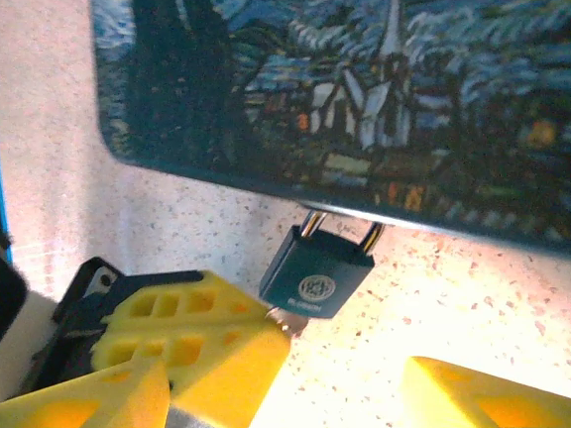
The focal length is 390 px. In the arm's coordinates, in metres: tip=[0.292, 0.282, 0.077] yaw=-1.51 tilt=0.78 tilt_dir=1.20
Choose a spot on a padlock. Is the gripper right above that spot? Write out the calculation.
Padlock: pixel (319, 267)
Spot straight below the gripper: (407, 303)
Offset right in the picture ≈ -0.004 m
Offset up in the picture ≈ 0.023 m
Picture right, in the arm's axes = (cos(yaw), sin(yaw)) = (cos(-1.51), sin(-1.51)) = (0.061, -0.998)
Picture up, in the arm's axes = (-sin(yaw), cos(yaw)) = (0.998, 0.061)
Move = offset right × picture right + offset up × picture up = -0.004 × (0.061, -0.998) + 0.023 × (0.998, 0.061) = (0.023, 0.005) m
New position = tip + move = (0.292, 0.282) + (0.023, 0.005) = (0.315, 0.287) m
Length of the move = √(0.023² + 0.005²) = 0.024 m
Lined up (within 0.02 m)? 0.024 ≥ 0.02, so no
